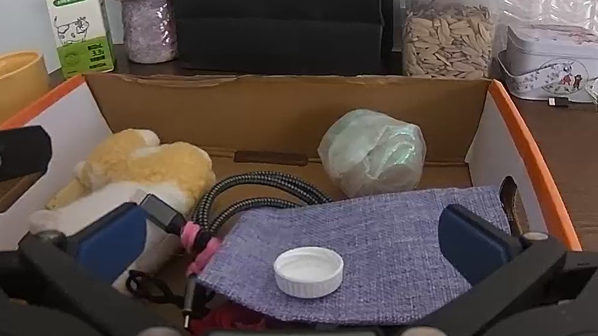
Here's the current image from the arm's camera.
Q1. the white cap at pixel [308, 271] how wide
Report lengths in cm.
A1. 2.8cm

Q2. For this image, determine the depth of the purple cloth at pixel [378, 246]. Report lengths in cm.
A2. 20.0cm

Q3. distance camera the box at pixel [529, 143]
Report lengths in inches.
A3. 8.1in

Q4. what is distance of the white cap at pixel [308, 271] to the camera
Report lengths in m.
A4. 0.173m

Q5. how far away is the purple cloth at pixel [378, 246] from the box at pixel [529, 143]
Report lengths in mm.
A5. 92mm

